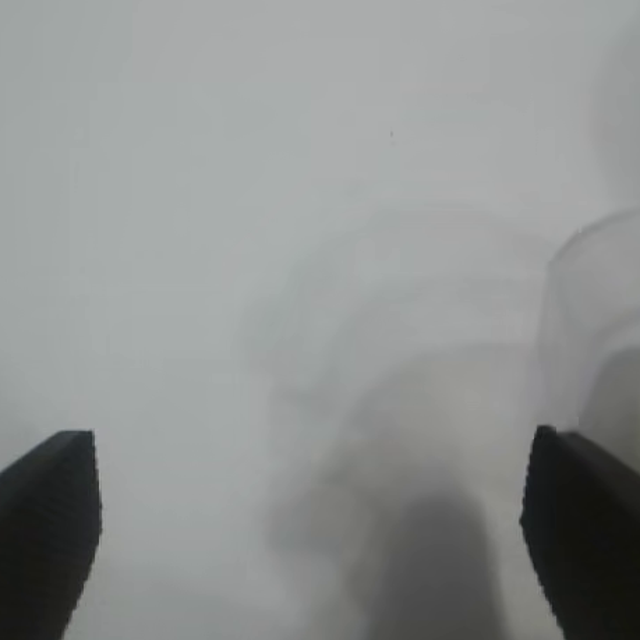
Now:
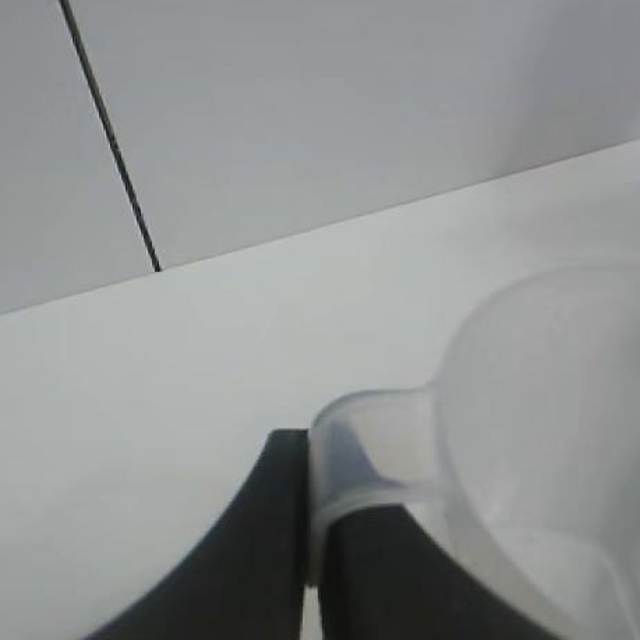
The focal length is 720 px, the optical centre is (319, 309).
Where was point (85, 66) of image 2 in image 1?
out of view
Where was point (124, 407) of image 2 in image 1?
[181, 33]
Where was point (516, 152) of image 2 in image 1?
out of view
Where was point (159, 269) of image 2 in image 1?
out of view
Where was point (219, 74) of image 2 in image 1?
out of view
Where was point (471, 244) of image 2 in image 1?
out of view
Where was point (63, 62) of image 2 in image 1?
out of view
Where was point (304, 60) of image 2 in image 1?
out of view
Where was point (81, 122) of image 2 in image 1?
out of view
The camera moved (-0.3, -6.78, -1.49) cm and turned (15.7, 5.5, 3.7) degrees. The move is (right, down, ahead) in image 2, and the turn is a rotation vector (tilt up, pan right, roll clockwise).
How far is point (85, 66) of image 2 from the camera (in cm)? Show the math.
Same point in image 1: out of view, so can't triangulate
Depth: about 31.3 cm
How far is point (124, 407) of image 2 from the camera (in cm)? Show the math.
Same point in image 1: (181, 33)
Lens distortion: small
Without the rotation = (181, 33) rotated by (-15.7, -5.5, -3.7) degrees = (108, 250)
Shift in y = 250 - 407 = -157 px
Pixels from centre = 250 - 309 = -59 px
Depth = (focal length * move down - pixels from centre * move ahead) / shift = (720 * (-6.78) - (-59) * (-1.49)) / (-157) = (-4881.6 - 87.91) / (-157) = -4969.51 / (-157) = 31.7 cm
